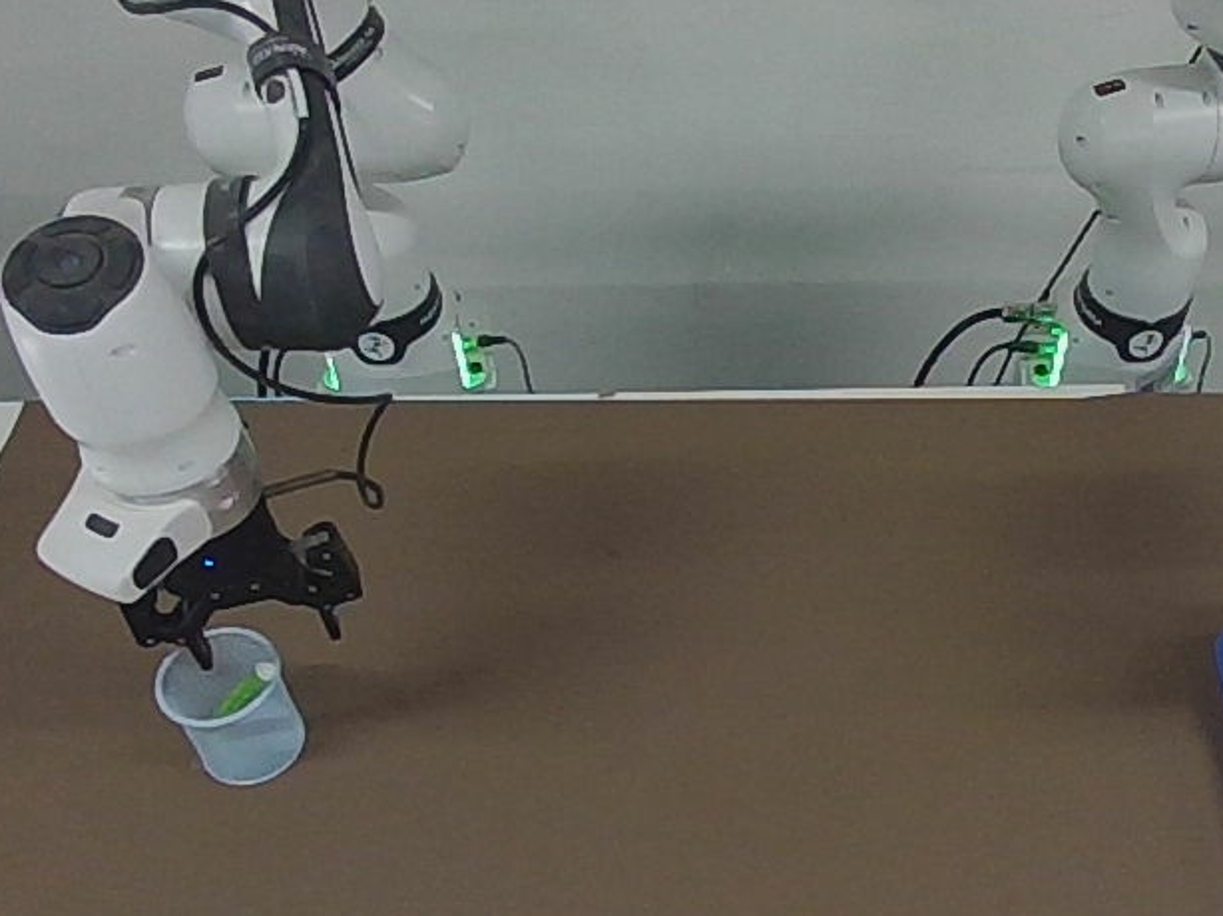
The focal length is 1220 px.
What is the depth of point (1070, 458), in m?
1.207
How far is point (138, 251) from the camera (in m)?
0.615
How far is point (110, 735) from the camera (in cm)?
100.4
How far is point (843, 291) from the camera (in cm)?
193.0
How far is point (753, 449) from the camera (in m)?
1.207
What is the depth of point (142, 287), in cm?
61.2
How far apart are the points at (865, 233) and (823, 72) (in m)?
0.266
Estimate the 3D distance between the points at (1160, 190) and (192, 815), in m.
1.012
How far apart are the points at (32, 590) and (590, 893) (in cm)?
59.0
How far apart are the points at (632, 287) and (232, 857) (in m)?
1.211
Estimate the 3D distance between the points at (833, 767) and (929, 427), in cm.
40.3
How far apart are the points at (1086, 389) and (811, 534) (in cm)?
43.1
